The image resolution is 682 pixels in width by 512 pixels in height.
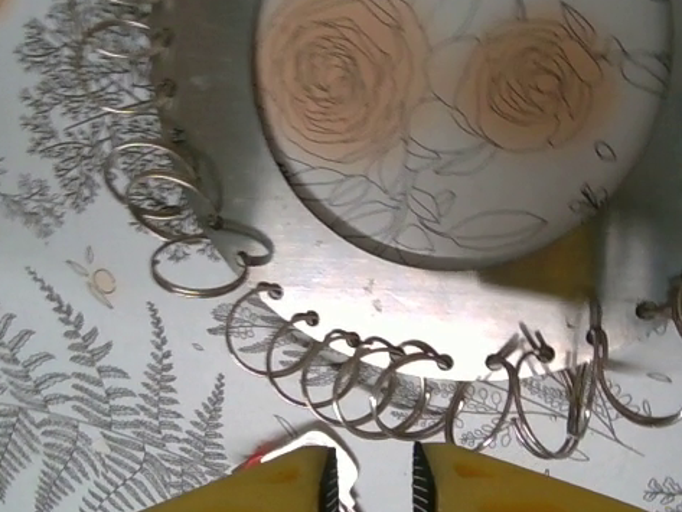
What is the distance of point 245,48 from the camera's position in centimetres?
13.0

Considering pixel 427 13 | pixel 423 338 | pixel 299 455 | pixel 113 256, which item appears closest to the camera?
pixel 299 455

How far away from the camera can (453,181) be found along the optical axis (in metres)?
0.122

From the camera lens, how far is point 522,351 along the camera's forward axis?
5.03 inches

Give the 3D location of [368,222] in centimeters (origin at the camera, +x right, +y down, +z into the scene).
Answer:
(0.7, -0.8, 13.2)

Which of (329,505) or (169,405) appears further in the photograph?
(169,405)

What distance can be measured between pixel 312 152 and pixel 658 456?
4.15 inches

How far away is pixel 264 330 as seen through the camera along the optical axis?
0.150 m

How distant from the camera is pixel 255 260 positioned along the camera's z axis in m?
0.145

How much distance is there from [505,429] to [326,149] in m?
0.079

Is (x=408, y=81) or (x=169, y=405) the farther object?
(x=169, y=405)

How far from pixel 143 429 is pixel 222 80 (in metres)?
0.108

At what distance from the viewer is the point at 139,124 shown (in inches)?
5.74

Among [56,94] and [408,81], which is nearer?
[408,81]

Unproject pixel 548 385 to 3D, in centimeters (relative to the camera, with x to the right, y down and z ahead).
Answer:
(4.8, 3.0, 12.8)

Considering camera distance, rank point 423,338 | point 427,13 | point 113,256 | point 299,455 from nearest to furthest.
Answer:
1. point 299,455
2. point 427,13
3. point 423,338
4. point 113,256

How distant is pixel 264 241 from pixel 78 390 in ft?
0.286

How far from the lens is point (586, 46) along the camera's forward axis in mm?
107

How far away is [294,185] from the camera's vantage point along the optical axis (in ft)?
0.445

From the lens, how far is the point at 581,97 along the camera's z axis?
0.109m

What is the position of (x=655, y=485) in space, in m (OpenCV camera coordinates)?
(0.073, 0.053, 0.126)

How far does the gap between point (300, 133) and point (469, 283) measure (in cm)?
5.2

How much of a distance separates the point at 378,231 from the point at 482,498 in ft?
0.236
